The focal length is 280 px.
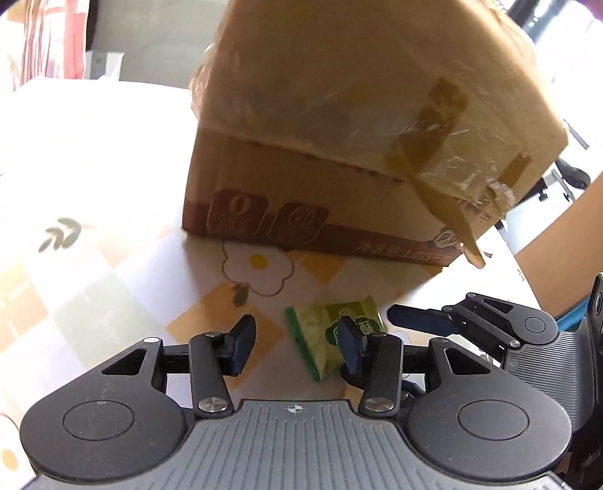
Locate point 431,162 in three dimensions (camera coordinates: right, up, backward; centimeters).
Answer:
(8.2, 5.7, -15.0)

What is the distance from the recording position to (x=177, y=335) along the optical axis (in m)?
0.147

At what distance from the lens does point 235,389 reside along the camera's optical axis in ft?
0.470

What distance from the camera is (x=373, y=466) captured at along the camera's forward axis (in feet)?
0.138

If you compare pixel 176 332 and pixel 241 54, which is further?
pixel 176 332

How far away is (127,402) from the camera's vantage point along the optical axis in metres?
0.055

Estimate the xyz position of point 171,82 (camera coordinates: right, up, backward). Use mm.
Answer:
(-593, 831, -1070)

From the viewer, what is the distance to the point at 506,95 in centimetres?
10.9

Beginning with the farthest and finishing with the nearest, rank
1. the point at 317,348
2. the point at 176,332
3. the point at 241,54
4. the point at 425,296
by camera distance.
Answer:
the point at 425,296, the point at 317,348, the point at 176,332, the point at 241,54

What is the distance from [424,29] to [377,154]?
0.075 meters

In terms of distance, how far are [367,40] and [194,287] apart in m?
0.165

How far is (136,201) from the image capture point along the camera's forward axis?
0.188m

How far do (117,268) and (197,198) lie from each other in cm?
7.0

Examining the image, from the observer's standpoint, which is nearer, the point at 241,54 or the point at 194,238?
the point at 241,54

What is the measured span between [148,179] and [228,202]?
96 millimetres

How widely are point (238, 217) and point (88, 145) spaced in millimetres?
180

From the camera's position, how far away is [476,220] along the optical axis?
21.6 cm

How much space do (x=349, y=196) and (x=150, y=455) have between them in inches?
6.50

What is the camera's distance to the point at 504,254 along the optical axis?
419 millimetres

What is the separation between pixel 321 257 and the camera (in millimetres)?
226

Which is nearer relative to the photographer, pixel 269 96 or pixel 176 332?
pixel 269 96

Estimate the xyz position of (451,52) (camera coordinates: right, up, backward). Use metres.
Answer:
(0.074, 0.097, -0.092)

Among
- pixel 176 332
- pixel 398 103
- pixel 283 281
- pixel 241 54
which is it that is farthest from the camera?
pixel 283 281
